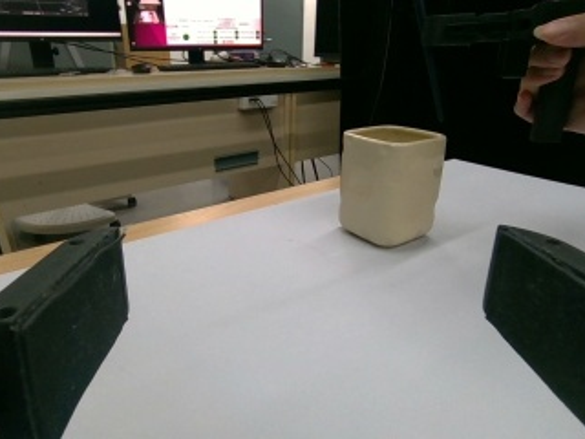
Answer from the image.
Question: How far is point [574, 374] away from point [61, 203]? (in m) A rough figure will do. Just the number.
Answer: 1.48

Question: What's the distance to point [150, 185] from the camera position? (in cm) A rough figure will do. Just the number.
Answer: 146

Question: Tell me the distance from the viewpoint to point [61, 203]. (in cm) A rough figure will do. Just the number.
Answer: 129

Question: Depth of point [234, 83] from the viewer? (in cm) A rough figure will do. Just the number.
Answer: 140

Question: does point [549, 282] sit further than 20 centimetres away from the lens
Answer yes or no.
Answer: No

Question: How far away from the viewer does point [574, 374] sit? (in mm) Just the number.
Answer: 75

